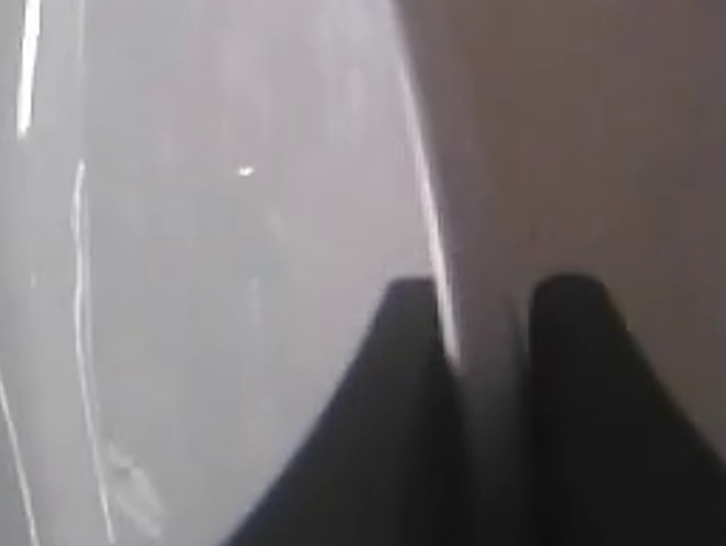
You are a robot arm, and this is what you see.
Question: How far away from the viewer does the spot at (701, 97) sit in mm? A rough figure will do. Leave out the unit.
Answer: 199

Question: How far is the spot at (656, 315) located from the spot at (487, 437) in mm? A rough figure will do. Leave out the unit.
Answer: 107

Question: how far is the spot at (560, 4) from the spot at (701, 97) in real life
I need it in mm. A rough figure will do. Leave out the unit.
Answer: 33

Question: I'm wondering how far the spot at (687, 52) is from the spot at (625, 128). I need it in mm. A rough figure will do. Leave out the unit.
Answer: 16

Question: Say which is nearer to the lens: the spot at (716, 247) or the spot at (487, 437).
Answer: spot at (487, 437)

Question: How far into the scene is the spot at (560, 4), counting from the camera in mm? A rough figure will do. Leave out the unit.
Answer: 220

